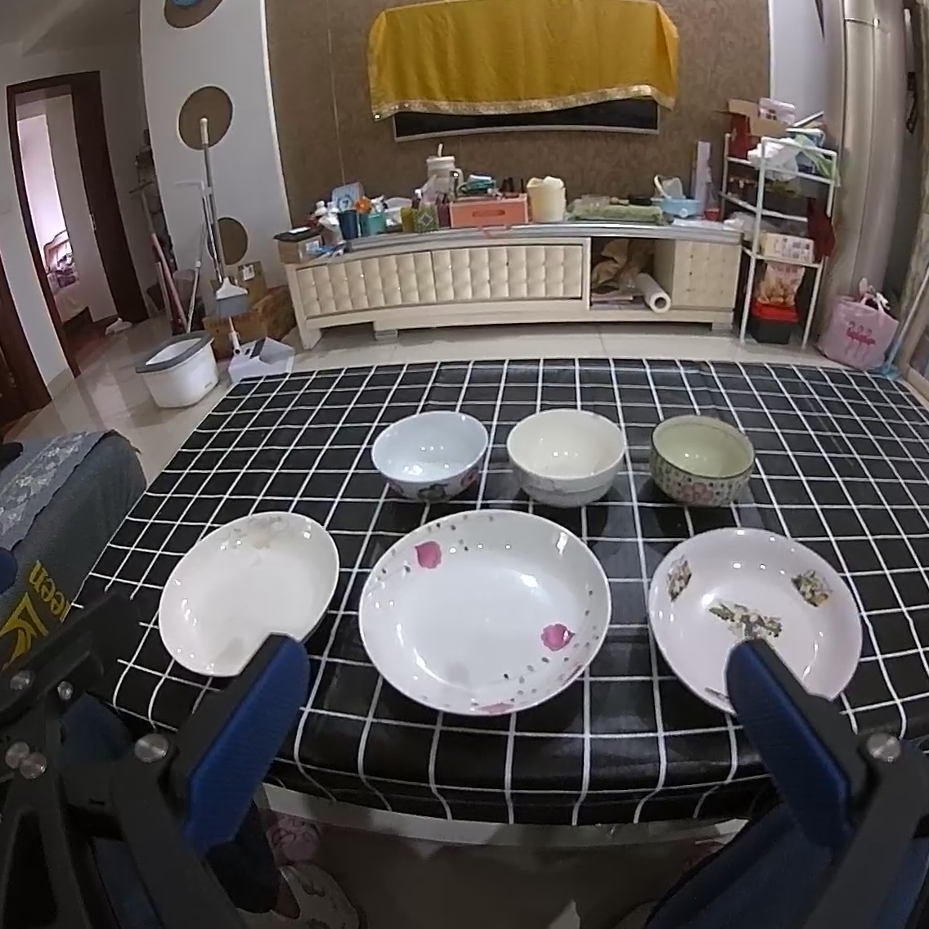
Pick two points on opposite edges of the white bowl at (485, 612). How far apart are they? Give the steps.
True size ≈ 18.3 cm
Edges: (359, 612), (610, 612)
Size in pixels = 610 - 359 = 251 px
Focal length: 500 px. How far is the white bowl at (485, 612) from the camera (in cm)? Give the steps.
Depth = focal length × true size / size in pixels = 500 × 18.3 / 251 = 36.5 cm
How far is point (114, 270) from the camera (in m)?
2.42
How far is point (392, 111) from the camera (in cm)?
143.8
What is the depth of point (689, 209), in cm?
163.1
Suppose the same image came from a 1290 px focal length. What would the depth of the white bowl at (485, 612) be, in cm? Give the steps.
Depth = focal length × true size / size in pixels = 1290 × 18.3 / 251 = 94.1 cm
